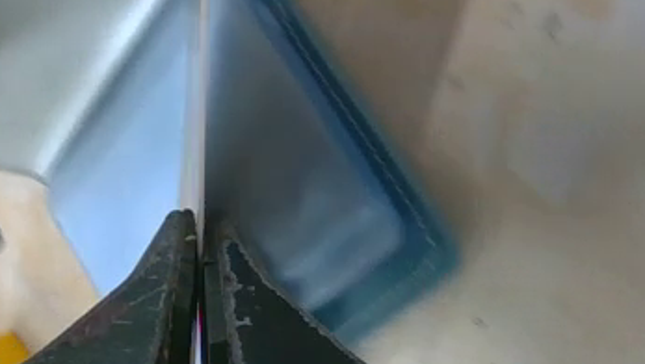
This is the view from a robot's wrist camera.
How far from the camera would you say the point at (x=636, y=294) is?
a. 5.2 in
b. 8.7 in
a

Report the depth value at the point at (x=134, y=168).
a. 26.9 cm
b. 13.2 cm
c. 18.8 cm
c

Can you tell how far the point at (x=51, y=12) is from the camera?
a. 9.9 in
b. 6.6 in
b

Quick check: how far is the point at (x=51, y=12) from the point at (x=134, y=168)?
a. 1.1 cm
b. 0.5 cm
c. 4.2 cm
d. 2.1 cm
c

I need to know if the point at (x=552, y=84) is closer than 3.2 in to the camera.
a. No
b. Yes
a

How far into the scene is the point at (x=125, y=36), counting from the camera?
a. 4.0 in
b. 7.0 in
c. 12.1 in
b

